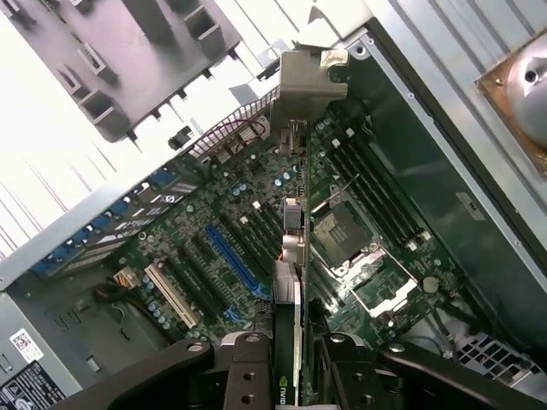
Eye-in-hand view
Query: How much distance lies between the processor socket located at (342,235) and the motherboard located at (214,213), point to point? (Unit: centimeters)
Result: 15.2
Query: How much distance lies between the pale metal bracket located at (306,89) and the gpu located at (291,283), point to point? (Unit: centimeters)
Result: 7.8
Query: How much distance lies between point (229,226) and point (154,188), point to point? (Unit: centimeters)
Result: 12.0
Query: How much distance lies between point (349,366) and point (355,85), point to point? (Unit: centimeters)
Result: 28.6
